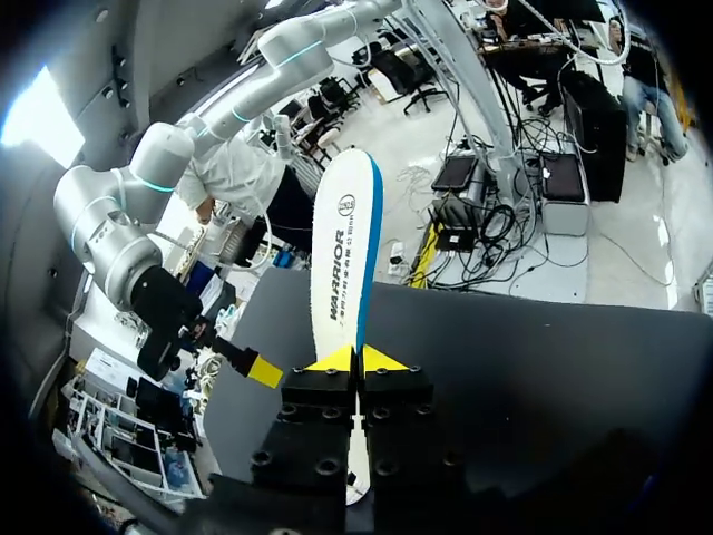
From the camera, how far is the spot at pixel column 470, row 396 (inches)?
From the lens, the spot at pixel column 470, row 396 is about 9.1 in away.

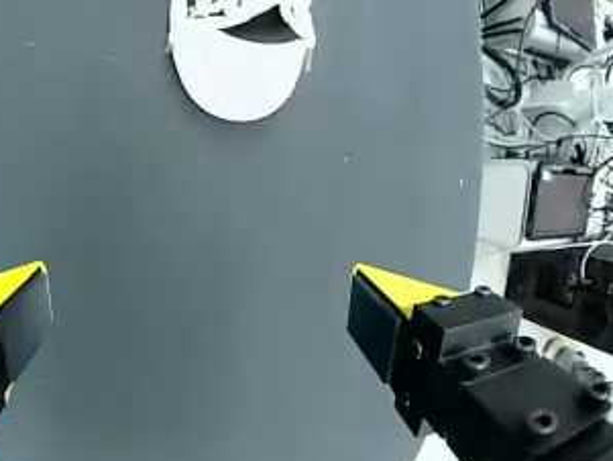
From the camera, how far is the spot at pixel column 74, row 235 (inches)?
From the lens, the spot at pixel column 74, row 235 is about 11.2 in away.

